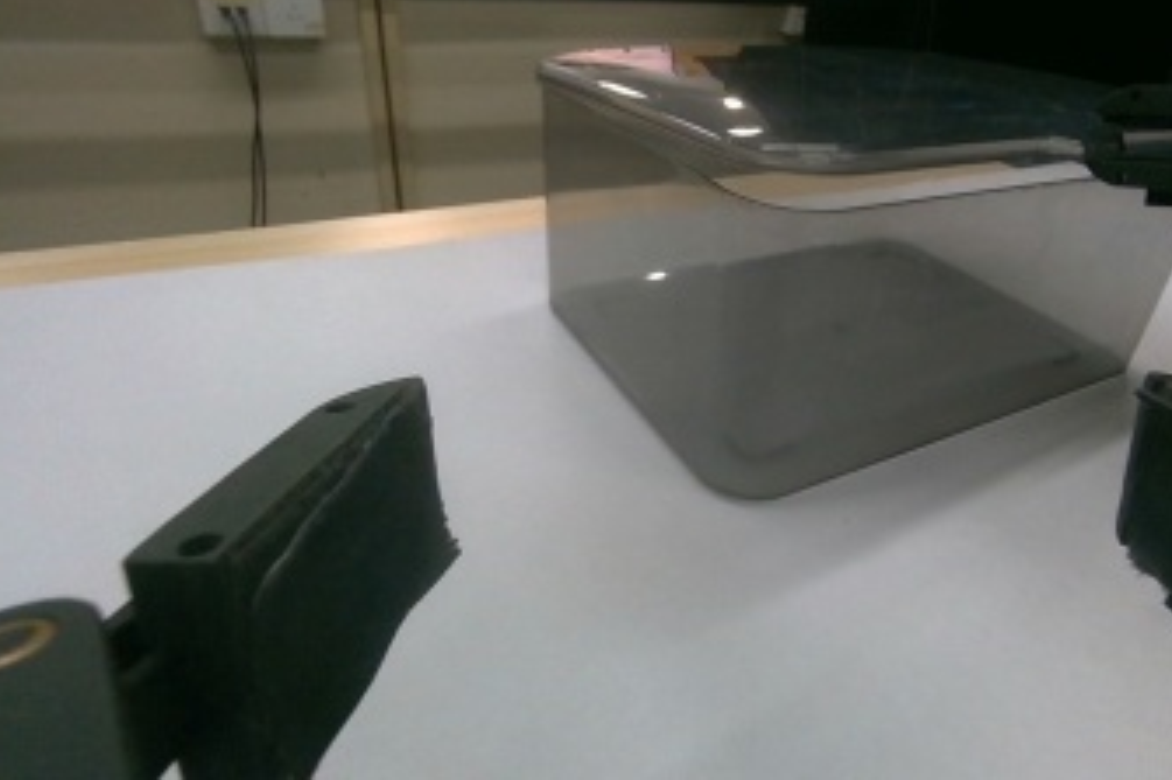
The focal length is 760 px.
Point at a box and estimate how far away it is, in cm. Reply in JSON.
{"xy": [855, 271], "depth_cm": 20.9}
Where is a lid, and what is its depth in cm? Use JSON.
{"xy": [799, 106], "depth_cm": 25.5}
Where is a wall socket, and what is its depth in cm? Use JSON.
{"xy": [285, 8], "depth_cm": 118.5}
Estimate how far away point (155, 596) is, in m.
0.057
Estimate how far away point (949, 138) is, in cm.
23.8
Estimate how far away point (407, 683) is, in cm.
17.8
